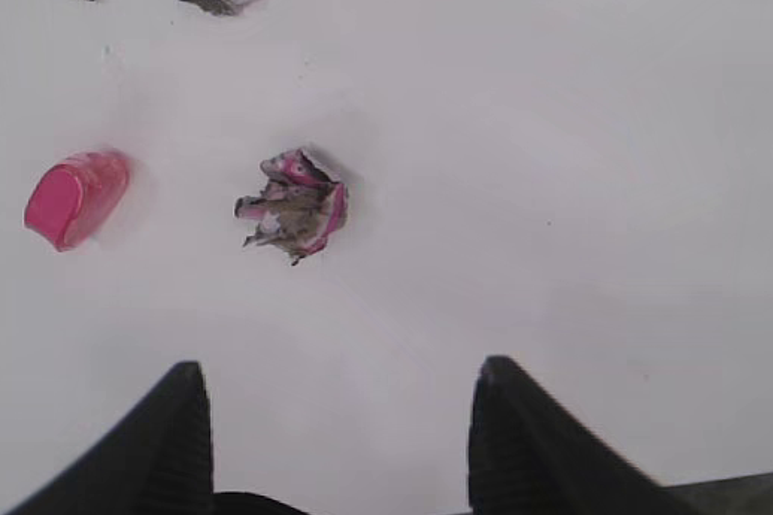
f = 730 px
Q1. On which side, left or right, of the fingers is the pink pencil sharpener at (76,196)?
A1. left

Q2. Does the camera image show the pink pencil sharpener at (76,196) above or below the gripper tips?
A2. above

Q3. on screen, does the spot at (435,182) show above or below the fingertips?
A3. above

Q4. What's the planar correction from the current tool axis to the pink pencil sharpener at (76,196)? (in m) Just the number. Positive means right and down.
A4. [-0.092, 0.028]

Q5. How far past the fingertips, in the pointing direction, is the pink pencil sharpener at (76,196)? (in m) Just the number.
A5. 0.152

